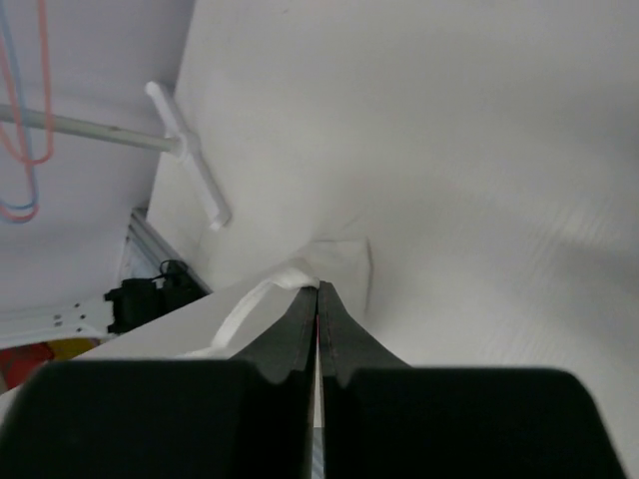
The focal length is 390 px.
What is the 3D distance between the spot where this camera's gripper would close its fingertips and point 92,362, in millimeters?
117

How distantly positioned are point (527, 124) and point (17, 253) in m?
0.89

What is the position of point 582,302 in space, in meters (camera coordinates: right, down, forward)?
(0.215, 0.048, 0.316)

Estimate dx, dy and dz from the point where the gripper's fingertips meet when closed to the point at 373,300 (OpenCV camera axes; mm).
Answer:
(63, 47, 299)

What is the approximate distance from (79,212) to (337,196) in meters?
0.61

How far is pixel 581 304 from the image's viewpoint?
317mm

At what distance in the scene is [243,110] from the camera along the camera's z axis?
23.97 inches

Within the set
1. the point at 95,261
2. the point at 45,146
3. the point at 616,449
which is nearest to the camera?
the point at 616,449

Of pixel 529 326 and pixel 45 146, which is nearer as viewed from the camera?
pixel 529 326

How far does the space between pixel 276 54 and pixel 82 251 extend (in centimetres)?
60.9

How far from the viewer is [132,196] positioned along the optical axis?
0.86 meters

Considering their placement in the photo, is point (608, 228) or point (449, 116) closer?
point (608, 228)

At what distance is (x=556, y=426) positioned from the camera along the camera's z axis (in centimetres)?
3.0

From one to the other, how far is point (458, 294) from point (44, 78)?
744mm

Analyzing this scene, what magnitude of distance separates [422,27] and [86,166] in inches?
26.76

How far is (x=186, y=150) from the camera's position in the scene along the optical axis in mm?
670

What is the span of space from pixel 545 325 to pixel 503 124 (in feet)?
0.60

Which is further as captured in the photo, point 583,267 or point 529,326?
point 529,326

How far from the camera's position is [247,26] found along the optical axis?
602 millimetres

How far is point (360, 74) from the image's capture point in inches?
18.06

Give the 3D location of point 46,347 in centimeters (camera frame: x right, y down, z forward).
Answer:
(-203.1, 76.4, 285.4)

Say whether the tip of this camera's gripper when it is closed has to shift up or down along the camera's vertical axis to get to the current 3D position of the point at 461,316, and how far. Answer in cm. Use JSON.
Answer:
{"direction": "down", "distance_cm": 5.3}

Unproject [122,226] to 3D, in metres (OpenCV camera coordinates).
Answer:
(-0.450, -0.042, 0.879)

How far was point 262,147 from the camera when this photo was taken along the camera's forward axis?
578mm

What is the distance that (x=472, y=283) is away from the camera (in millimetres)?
374

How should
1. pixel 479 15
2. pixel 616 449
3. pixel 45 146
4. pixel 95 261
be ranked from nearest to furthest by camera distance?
pixel 616 449, pixel 479 15, pixel 45 146, pixel 95 261

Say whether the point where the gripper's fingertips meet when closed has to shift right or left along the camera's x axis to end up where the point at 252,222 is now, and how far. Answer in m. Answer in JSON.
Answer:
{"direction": "left", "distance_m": 0.103}
